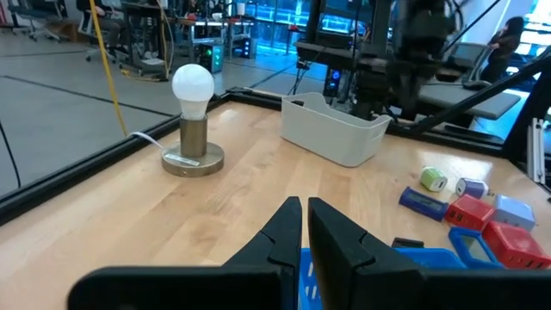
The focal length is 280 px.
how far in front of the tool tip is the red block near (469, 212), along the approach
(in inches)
About 9.2 in
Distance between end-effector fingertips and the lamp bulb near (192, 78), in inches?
About 13.0 in
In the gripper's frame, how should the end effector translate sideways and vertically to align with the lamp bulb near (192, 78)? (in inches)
Left by 5.1 in / up by 1.1 in
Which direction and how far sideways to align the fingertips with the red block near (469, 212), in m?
Right by 0.250 m
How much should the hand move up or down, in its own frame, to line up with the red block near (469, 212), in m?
Down by 0.142 m
